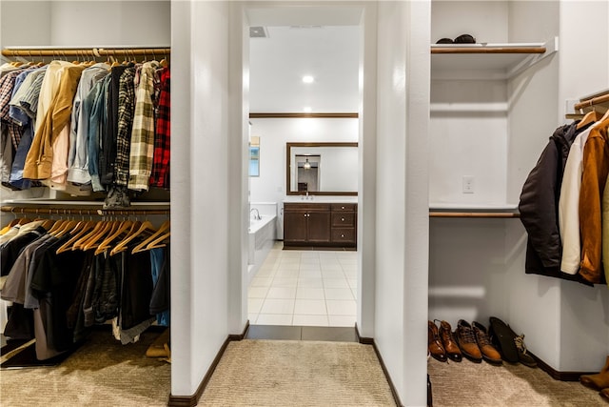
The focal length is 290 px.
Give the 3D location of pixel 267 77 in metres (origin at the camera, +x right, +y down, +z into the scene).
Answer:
(-0.52, -1.78, 4.07)

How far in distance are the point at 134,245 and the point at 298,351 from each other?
1.24 meters

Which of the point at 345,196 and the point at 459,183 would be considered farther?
the point at 345,196

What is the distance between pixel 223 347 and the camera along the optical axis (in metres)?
1.90

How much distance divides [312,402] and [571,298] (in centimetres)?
154

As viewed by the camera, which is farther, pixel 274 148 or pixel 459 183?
pixel 274 148

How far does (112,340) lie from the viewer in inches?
79.4

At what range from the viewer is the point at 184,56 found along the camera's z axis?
1.35 meters

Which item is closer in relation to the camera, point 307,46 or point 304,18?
point 304,18

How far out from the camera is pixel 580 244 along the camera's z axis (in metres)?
1.37

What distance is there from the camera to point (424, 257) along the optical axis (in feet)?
4.38

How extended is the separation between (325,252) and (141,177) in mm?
3934

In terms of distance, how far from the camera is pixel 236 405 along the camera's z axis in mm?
1428

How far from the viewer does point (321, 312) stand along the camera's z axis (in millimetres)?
2570

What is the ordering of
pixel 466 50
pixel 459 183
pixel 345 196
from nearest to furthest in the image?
pixel 466 50, pixel 459 183, pixel 345 196

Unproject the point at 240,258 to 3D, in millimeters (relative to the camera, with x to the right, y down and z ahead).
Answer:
(-467, 401, 2082)

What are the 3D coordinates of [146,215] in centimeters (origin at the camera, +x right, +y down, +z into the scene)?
(-116, 9, 210)

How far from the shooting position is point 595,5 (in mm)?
1583

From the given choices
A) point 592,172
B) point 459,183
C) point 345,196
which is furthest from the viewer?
point 345,196

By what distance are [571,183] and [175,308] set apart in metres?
2.02

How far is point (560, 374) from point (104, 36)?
3.66m

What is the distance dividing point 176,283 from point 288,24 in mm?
1970

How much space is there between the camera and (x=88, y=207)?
196 cm
